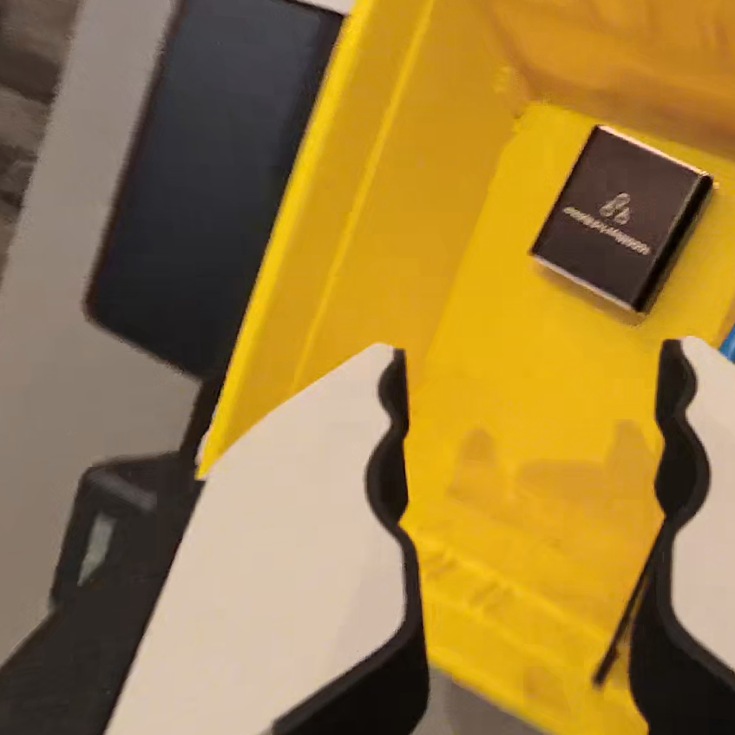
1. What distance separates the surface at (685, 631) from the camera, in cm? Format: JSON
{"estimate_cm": 6.4}
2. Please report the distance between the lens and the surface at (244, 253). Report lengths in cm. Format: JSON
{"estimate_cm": 37.9}
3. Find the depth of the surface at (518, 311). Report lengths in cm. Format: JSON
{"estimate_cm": 29.6}
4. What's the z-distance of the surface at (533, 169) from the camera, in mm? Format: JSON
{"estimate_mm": 293}
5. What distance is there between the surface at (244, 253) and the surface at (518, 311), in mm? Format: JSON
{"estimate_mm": 151}
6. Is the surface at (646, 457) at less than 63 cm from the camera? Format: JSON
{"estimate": true}
